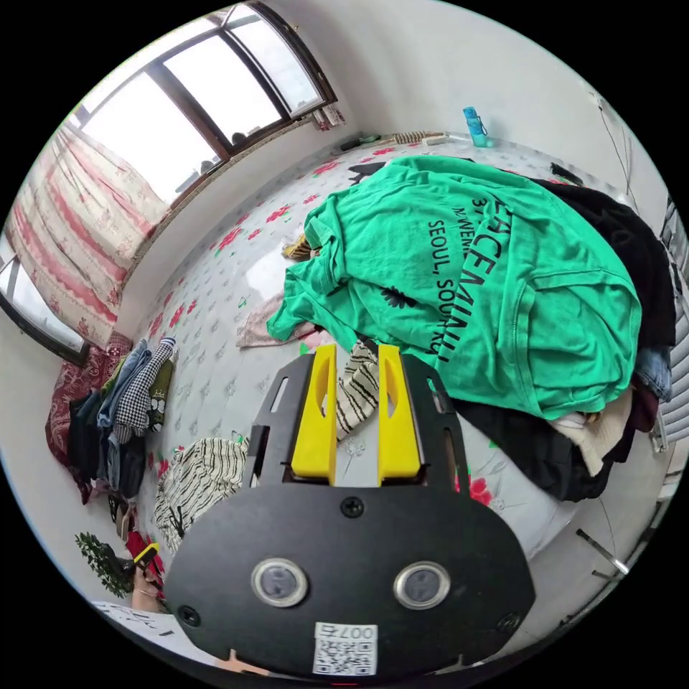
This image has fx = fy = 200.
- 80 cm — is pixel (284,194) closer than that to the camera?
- No
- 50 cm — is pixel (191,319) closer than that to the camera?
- No
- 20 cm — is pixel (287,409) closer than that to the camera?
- Yes
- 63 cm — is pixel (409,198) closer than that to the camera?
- Yes
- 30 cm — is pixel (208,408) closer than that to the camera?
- No
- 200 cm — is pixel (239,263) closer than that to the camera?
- Yes
